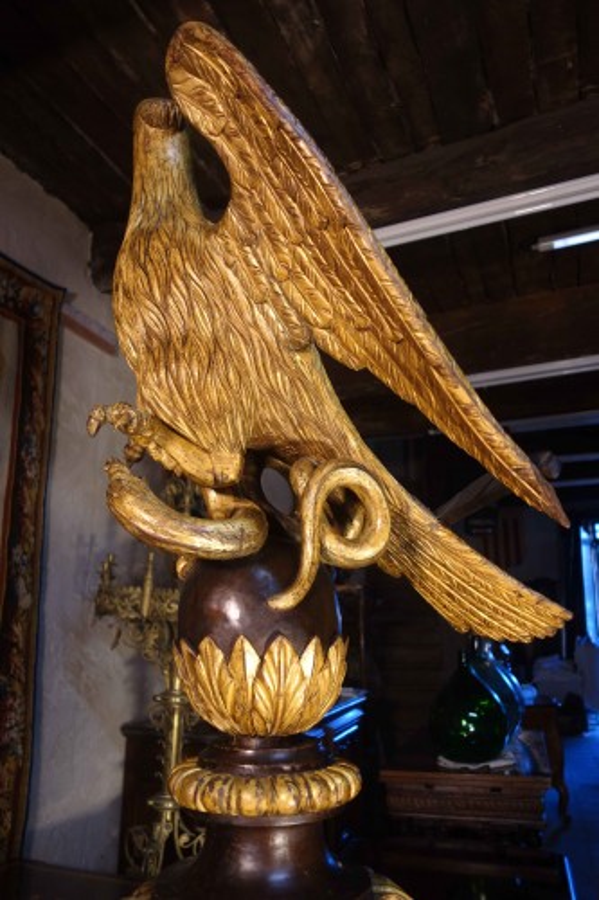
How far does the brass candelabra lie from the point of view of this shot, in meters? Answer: 2.21 m
